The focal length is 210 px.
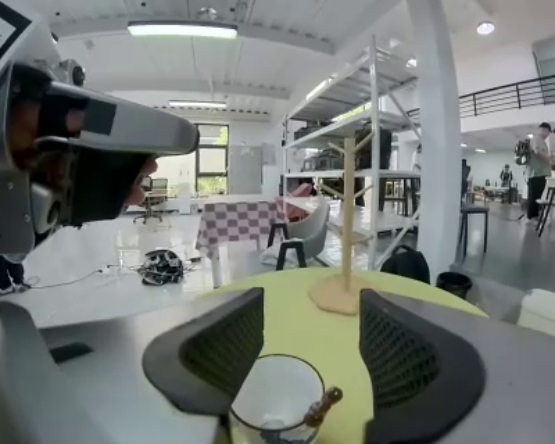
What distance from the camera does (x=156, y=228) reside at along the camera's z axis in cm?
400.6

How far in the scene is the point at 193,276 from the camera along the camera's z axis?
2.125 metres

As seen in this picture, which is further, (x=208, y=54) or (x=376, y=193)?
(x=208, y=54)

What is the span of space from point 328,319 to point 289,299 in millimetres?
106

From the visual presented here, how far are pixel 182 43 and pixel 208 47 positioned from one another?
1.246ft

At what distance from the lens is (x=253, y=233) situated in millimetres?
1846

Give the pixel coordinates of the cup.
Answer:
[272,404]

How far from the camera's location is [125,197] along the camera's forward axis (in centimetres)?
14.1

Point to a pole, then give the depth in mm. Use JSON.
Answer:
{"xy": [348, 237], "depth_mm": 414}

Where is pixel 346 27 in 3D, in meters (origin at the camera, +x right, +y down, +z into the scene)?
(0.746, -2.339, 1.779)

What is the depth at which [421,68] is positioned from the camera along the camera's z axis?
106.5 centimetres

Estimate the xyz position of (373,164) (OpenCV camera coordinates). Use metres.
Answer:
(0.614, -0.363, 1.209)

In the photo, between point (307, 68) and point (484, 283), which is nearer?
point (484, 283)

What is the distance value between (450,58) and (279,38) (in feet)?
6.520

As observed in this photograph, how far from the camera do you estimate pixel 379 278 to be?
0.495 metres

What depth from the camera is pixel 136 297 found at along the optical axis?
1.675 meters

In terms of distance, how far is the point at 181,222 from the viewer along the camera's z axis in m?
4.567

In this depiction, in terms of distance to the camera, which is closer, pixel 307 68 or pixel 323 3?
pixel 323 3

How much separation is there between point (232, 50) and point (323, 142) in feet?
6.495
